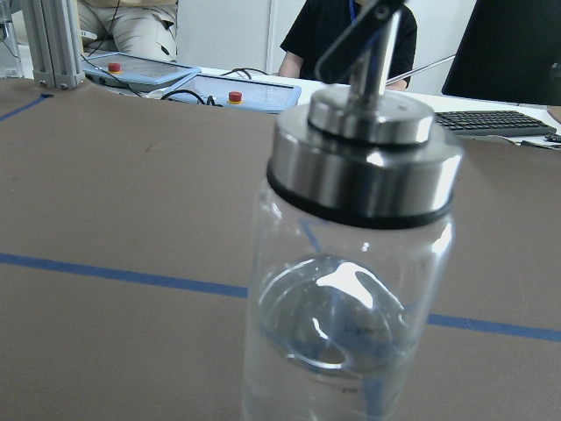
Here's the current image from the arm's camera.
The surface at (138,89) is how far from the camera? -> 96.9 centimeters.
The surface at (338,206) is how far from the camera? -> 9.8 centimeters.
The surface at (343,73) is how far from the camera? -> 10.1 centimeters.
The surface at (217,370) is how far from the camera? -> 23.2 centimeters.
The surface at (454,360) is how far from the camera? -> 25.6 centimeters.
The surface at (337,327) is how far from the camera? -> 13.3 centimeters.
